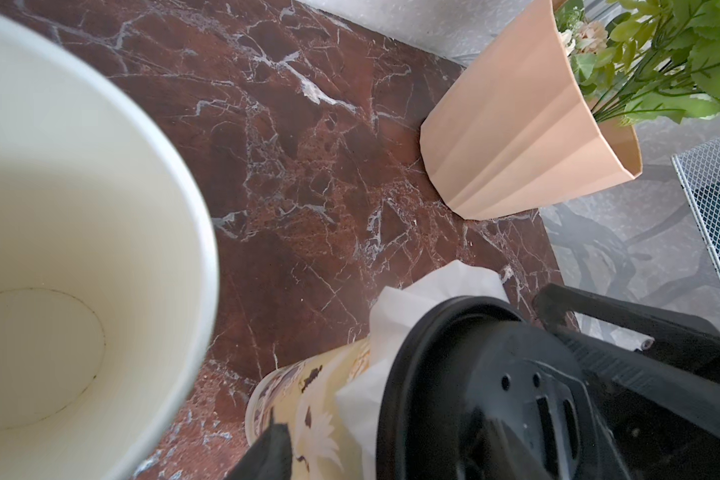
Operator: In this wrist-cam shot, is the black lid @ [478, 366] right of the fingers?
Robot: Yep.
Operator: Tell me whether the peach plant pot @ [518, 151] is left or right of the end effector.
Robot: Right.
Operator: gripper pushed 10 centimetres where it points... still short of the peach plant pot?
Robot: Yep.
